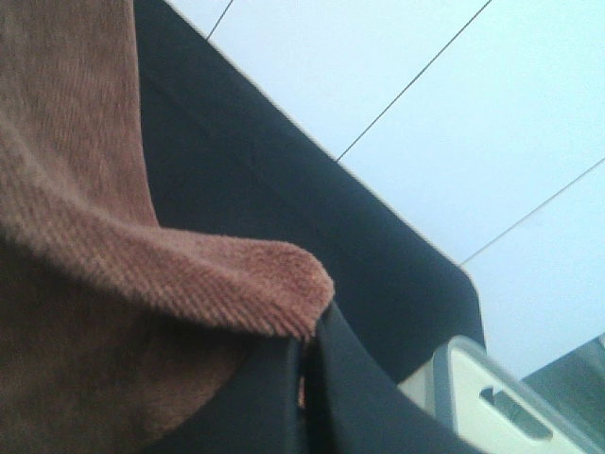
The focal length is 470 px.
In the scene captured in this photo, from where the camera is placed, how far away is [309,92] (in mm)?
787

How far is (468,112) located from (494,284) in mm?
379

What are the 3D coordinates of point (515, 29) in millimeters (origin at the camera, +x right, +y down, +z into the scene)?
(304, -258, 682)

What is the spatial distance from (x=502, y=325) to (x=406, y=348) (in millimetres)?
457

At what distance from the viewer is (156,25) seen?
29.93 inches

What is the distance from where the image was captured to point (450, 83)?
0.738 metres

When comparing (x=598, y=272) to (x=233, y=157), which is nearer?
(x=233, y=157)

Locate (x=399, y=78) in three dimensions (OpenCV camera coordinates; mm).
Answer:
(153, -208, 749)

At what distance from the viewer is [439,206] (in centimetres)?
85.9

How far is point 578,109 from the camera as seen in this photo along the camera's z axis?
0.729m

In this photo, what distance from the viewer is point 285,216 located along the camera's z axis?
0.673 metres

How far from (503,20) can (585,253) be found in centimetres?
46.2

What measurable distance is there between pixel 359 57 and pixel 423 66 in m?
0.100

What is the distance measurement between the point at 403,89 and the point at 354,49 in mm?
100

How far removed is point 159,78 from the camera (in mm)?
678

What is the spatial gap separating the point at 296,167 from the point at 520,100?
362mm

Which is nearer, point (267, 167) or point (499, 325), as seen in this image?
point (267, 167)

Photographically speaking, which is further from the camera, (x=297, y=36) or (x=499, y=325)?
(x=499, y=325)

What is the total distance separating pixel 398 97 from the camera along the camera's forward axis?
0.763m

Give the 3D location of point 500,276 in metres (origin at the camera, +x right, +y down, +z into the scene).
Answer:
(0.389, 0.130, 0.937)

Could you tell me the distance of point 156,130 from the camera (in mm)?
604
